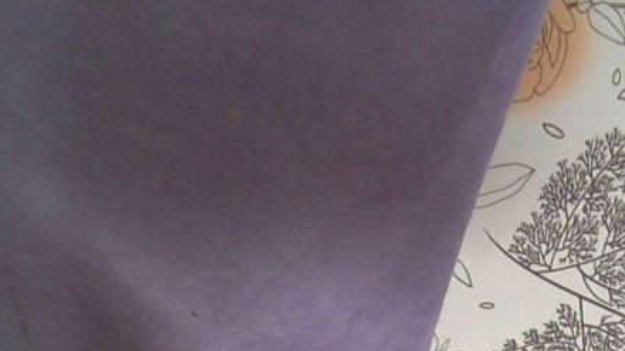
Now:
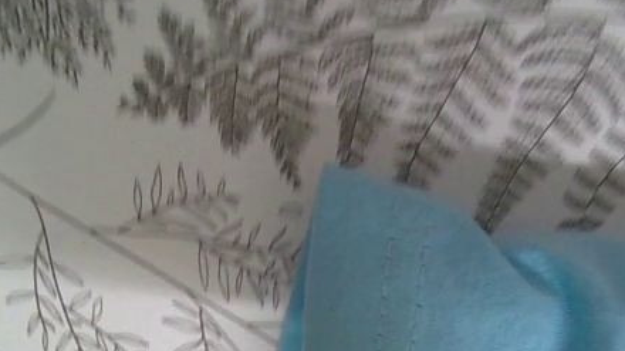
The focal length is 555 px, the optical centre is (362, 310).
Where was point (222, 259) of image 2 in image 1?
out of view
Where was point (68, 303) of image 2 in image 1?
out of view
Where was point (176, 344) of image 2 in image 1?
out of view
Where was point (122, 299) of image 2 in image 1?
out of view
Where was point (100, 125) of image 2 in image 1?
out of view
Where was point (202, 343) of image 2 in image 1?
out of view
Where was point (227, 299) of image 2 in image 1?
out of view
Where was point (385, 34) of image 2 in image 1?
out of view
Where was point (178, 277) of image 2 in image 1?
out of view
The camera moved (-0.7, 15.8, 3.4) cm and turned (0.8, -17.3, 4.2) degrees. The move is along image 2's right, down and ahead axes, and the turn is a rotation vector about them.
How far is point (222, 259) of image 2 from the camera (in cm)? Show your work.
Same point in image 1: out of view, so can't triangulate
Estimated depth ≈ 12.5 cm
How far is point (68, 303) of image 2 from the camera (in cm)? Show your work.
Same point in image 1: out of view, so can't triangulate
Estimated depth ≈ 12.7 cm
